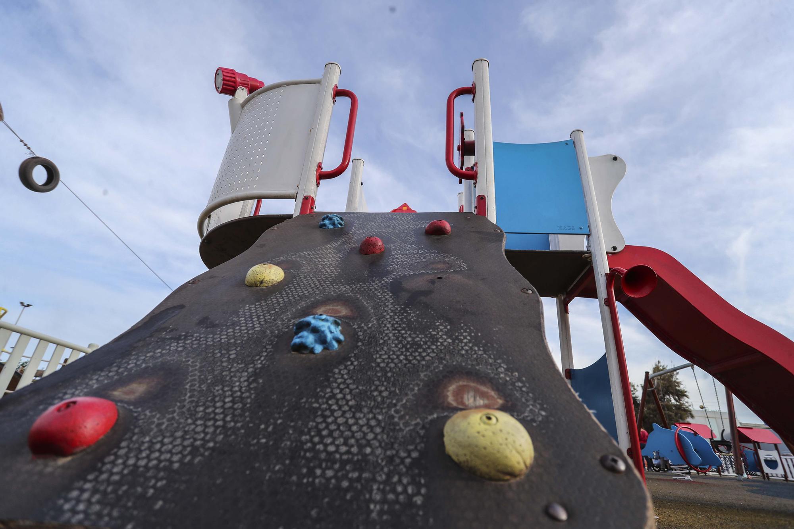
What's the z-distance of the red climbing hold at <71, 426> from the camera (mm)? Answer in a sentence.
The distance between the lens and the red climbing hold at <71, 426> is 544mm.

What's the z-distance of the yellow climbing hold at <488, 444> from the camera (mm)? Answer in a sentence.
The distance between the lens and the yellow climbing hold at <488, 444> is 534mm.

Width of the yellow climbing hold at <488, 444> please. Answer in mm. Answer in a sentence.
Edge to edge, the yellow climbing hold at <488, 444> spans 109mm.

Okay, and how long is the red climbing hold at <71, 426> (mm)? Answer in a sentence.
The actual length of the red climbing hold at <71, 426> is close to 111mm.

